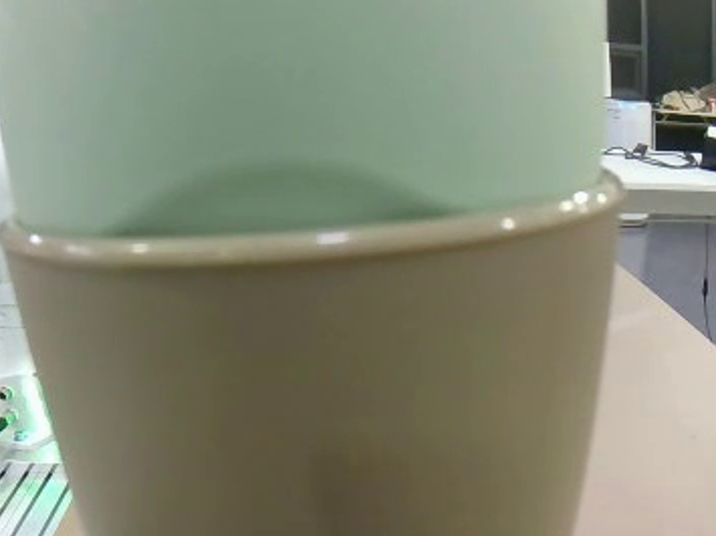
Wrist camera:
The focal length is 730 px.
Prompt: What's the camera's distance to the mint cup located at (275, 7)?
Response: Roughly 2.1 inches from the viewpoint.

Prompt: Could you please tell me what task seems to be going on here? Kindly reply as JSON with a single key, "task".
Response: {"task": "stacking or nesting cups"}

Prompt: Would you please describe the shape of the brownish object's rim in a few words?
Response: Rounded and curved

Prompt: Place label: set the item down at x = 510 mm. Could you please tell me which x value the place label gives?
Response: The place label gives an x value of 510 mm.

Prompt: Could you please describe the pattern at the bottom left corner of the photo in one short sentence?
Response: There are dark parallel stripes on a pale surface.

